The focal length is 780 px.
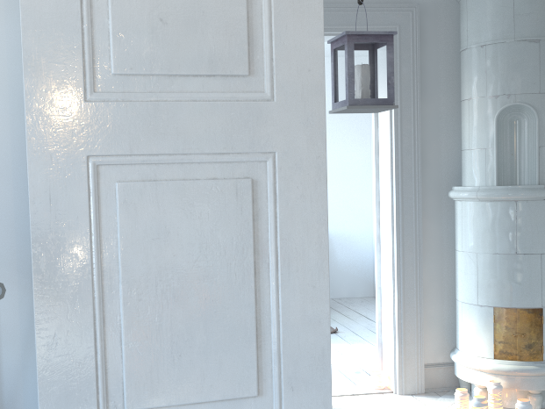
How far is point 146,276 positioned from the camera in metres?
1.65

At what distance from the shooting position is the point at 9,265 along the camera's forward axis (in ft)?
5.66

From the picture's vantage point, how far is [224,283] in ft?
5.62

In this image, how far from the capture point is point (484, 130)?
15.6 feet

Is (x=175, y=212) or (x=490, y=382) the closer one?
(x=175, y=212)

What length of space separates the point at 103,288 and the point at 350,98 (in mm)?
1886

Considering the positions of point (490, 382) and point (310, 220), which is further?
point (490, 382)

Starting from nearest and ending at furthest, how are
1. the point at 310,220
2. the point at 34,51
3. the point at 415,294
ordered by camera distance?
the point at 34,51 < the point at 310,220 < the point at 415,294

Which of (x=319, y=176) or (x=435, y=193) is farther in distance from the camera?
(x=435, y=193)

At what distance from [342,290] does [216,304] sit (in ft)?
24.9

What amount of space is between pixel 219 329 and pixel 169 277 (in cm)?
16

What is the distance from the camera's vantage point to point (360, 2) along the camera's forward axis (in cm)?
337

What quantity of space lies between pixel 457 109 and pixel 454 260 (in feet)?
3.23

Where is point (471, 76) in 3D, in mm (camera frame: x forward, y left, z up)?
(4826, -1197, 769)

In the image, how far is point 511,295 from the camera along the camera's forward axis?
183 inches

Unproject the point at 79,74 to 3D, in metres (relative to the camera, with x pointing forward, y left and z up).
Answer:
(1.59, 0.40, 0.27)

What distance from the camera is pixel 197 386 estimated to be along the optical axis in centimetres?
170

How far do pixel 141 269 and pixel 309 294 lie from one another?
39cm

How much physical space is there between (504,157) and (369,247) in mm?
4554

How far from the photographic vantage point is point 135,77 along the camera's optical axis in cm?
164

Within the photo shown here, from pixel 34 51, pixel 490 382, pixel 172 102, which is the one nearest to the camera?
pixel 34 51

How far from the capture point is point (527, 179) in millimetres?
4743

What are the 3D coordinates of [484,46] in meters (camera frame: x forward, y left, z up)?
(4.74, -1.25, 0.93)
